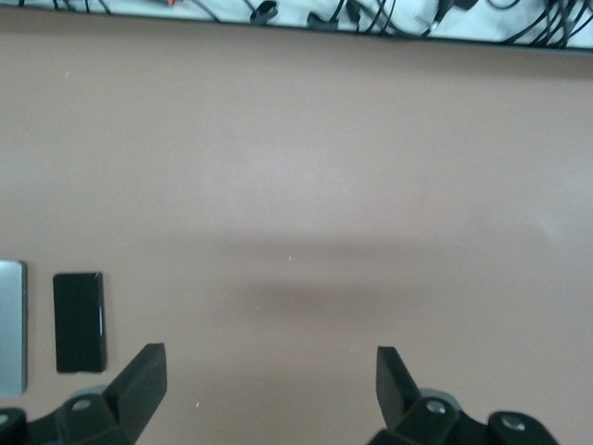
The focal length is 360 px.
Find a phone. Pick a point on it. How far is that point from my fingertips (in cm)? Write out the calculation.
Where the fingertips would meet: at (275, 354), depth ≈ 16.4 cm
Phone: at (79, 311), depth ≈ 55.0 cm
Ahead = object depth − fingertip depth = 55.0 − 16.4 = 38.6 cm
Right of the fingertips ≈ -32.9 cm
Down from the fingertips ≈ 7.5 cm
Distance = √(ahead² + right² + down²) = √(38.6² + (-32.9)² + 7.5²) = 51.3 cm
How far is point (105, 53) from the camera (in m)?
0.535
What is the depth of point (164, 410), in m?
0.567
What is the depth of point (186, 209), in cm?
55.1
